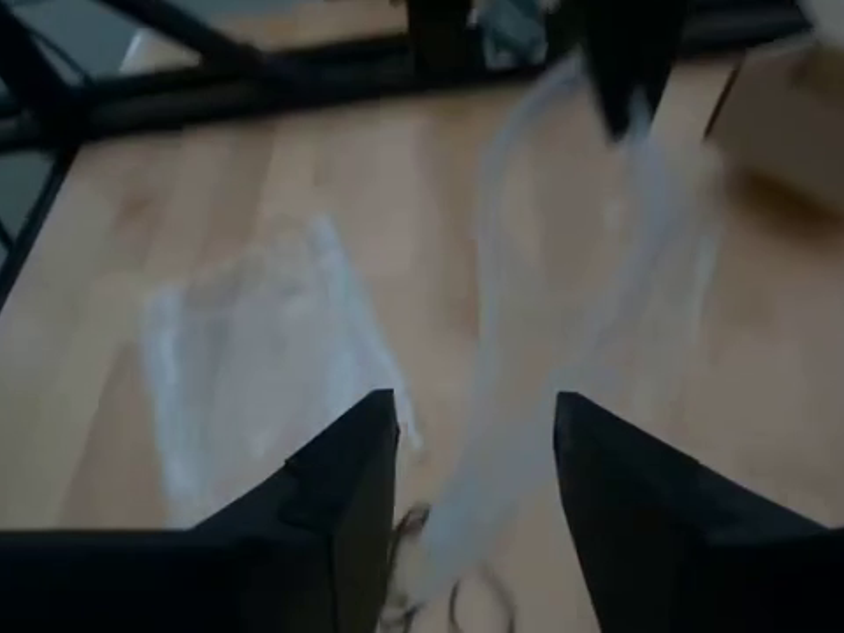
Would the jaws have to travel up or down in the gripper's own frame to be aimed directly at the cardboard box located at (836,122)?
It's up.
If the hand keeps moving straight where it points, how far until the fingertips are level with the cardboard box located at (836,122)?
About 0.226 m.
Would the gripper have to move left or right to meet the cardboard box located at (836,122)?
Right for the cardboard box located at (836,122).
